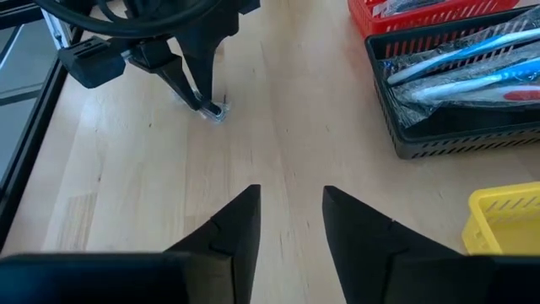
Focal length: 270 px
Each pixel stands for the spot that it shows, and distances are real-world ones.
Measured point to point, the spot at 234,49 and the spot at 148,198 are 8.2 inches apart.
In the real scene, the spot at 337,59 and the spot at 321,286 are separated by 9.1 inches, point to point.
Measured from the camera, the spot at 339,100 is 10.9 inches away.
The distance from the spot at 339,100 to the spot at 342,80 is 1.1 inches.
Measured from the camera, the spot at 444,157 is 9.0 inches away.
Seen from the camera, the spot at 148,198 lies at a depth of 10.2 inches.
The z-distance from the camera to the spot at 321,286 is 7.7 inches.
